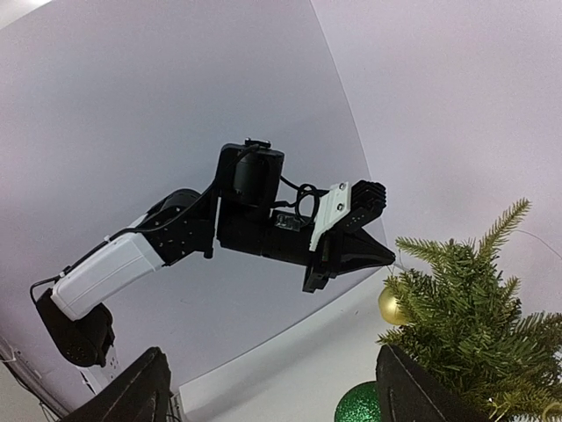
> my fingertips and the sparkly green ball: how far apart?
1. 29 inches 2. 15 inches 3. 8 inches
3
